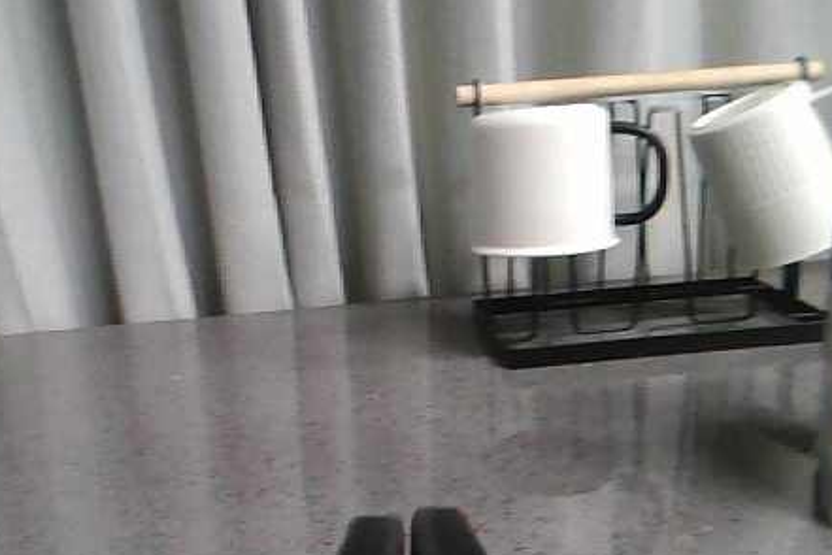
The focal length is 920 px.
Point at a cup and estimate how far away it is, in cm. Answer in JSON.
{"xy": [542, 157], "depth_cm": 55.1}
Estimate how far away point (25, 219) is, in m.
0.735
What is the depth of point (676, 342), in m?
0.618
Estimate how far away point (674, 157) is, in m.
0.675
